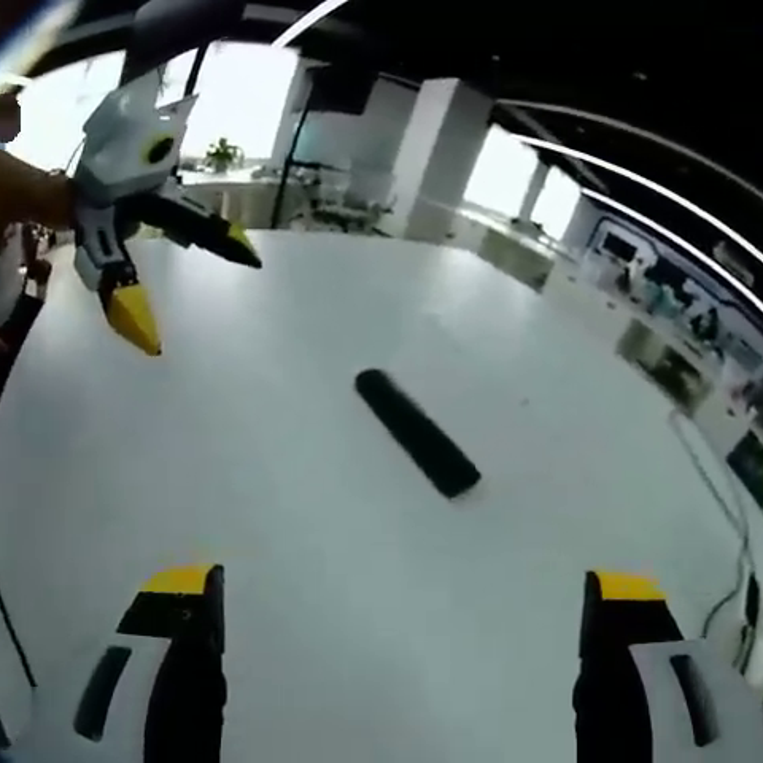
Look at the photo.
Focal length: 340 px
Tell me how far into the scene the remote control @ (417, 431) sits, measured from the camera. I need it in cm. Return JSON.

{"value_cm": 29.2}

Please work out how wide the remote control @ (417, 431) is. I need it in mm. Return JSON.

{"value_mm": 37}

